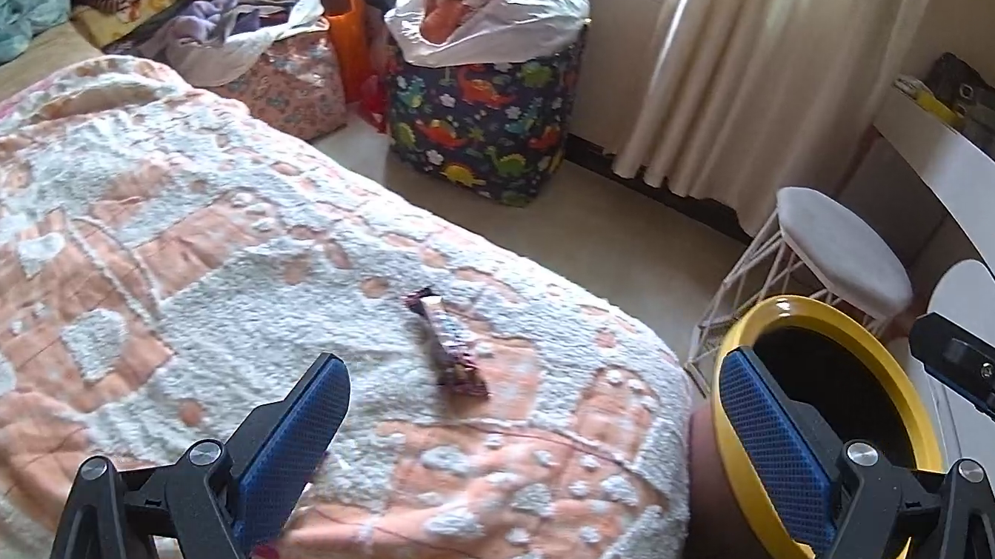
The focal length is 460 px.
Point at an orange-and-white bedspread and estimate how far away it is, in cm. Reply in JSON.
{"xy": [148, 260], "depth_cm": 22.7}
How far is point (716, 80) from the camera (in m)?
1.095
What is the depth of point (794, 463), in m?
0.069
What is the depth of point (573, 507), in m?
0.207
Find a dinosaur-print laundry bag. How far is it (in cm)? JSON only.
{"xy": [490, 129], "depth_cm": 108.3}
